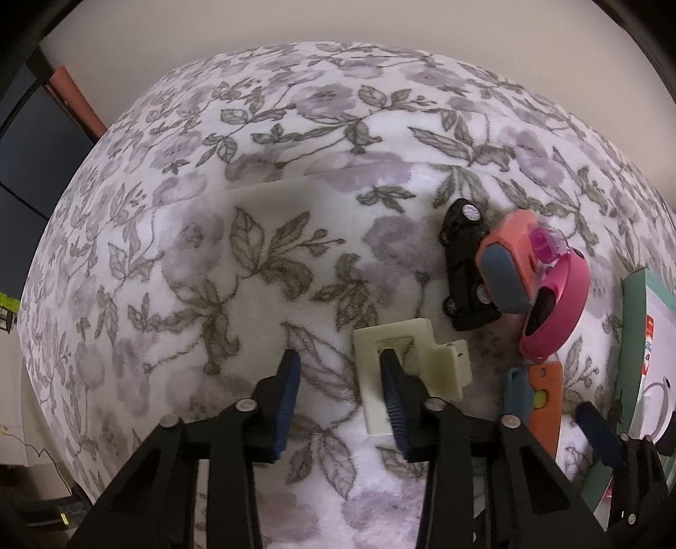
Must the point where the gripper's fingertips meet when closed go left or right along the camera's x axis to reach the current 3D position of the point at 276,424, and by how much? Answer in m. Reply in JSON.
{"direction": "left", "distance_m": 0.018}

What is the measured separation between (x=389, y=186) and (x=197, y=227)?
14.2 centimetres

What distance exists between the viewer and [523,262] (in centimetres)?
9.2

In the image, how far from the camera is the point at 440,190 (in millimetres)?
161

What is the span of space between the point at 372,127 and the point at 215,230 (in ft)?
0.50

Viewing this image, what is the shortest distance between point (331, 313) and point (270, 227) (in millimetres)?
70

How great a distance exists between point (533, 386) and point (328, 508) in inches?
5.32

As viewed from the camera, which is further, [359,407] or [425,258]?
[425,258]

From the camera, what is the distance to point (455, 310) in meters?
0.13

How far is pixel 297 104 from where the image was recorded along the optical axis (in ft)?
0.69

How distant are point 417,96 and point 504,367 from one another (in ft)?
0.84

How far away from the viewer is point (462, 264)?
129 millimetres

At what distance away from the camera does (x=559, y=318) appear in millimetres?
84

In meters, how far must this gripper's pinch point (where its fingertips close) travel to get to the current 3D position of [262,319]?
0.05

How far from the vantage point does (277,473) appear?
0.12 m

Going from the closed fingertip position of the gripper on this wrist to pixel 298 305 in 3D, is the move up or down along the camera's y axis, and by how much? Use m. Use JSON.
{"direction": "up", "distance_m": 0.026}

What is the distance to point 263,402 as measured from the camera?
77mm

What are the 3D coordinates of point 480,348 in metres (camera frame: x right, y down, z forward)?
(0.083, 0.034, 0.132)

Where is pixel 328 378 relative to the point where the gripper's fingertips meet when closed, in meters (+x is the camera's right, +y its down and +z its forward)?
(-0.004, 0.013, 0.007)

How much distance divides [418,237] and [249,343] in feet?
0.40

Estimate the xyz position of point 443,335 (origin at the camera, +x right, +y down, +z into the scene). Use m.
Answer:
(0.060, 0.026, 0.136)

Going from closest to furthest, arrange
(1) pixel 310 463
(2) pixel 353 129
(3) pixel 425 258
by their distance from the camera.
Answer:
(1) pixel 310 463 < (3) pixel 425 258 < (2) pixel 353 129

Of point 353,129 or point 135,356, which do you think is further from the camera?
point 353,129

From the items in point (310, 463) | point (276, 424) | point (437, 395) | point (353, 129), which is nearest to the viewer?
point (276, 424)

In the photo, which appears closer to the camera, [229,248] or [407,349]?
[407,349]

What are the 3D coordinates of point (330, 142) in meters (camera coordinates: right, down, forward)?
(-0.005, -0.121, 0.188)

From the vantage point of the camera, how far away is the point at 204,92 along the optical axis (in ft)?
0.85
